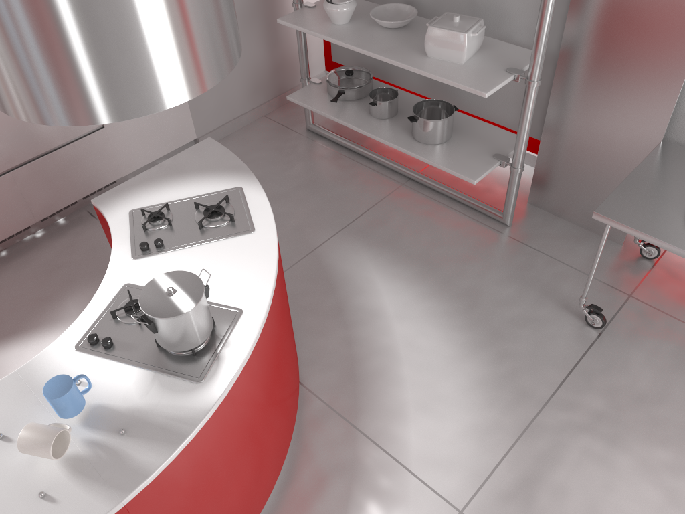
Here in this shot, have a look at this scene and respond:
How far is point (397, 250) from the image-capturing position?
11.1 feet

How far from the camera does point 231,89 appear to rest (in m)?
4.22

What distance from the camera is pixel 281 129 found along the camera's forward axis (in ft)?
14.4

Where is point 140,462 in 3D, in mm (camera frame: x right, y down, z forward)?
(-533, 543, 1567)

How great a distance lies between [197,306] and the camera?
5.61 ft

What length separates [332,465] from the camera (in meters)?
2.47

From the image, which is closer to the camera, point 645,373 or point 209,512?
point 209,512

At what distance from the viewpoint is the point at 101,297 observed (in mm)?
2012

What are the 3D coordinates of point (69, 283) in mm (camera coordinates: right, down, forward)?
(-1533, 148, 3327)

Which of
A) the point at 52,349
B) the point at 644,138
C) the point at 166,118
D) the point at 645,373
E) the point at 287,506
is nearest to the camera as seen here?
the point at 52,349

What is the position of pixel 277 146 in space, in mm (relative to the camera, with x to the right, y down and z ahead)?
(-460, -784, 4227)

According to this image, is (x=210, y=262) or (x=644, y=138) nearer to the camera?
(x=210, y=262)

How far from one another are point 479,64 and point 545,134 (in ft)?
1.94

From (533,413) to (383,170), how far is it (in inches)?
76.5

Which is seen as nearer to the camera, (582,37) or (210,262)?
(210,262)

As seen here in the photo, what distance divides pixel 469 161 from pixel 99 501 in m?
2.49

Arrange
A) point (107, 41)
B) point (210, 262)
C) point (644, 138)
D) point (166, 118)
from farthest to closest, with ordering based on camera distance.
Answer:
point (166, 118), point (644, 138), point (210, 262), point (107, 41)

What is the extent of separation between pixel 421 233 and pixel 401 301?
55 cm

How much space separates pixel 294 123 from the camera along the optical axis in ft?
14.6

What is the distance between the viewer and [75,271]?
11.1 feet

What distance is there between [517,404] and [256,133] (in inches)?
108

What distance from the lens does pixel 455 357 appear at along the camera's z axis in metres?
2.84

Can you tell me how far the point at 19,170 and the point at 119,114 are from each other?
8.04ft
